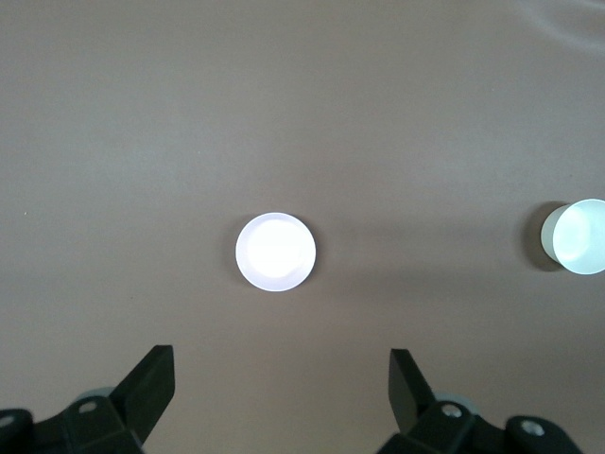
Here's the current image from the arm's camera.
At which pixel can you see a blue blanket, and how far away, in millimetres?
Not in the image.
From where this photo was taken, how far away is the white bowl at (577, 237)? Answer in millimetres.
581
